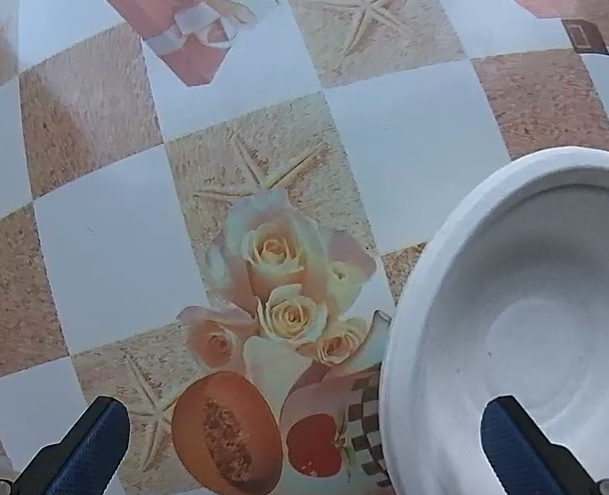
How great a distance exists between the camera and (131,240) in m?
0.17

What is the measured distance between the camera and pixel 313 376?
16.3 cm

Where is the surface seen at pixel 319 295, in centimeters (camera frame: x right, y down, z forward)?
(0.6, 1.9, 16.5)

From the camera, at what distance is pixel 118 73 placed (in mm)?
171

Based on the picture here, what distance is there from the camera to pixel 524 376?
5.77 inches

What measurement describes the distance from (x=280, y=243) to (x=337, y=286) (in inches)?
1.10

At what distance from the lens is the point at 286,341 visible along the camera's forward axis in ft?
0.54

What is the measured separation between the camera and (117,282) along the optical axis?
0.16 m

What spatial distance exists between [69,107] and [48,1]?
0.256 feet

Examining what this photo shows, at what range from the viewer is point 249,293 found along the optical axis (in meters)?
0.17

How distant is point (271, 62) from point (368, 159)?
60mm

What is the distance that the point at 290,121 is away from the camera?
16.9cm

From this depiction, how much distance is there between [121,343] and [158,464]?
2.17 inches

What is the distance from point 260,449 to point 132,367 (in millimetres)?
64

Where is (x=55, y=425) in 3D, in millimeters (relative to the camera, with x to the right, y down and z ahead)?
(-117, 80, 160)

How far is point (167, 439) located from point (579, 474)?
0.505 ft

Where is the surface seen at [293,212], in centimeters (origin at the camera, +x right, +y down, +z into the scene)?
(-0.4, -1.4, 16.6)

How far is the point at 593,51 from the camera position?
0.564ft
